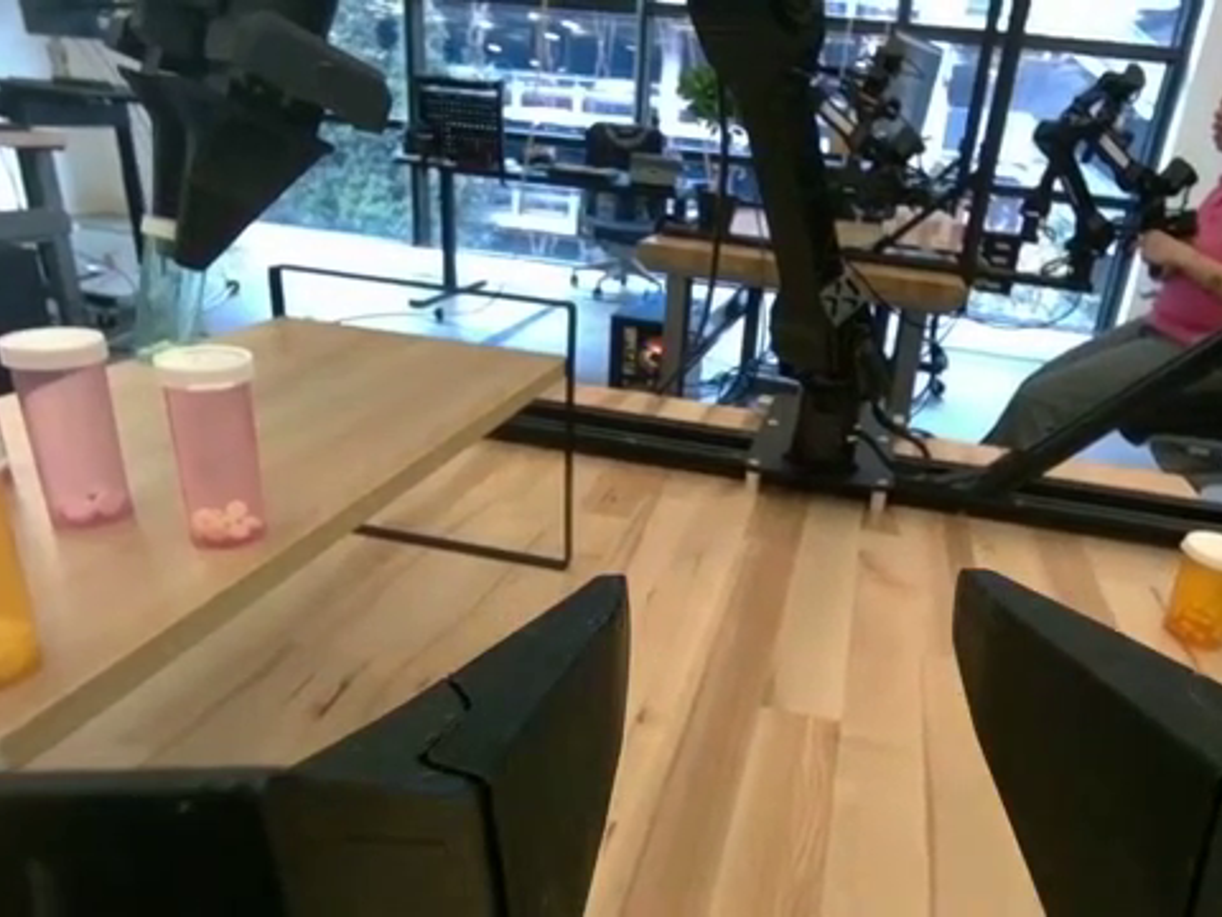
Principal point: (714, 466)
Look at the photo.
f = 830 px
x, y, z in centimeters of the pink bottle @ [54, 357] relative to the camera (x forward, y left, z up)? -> (25.2, 20.4, 3.3)
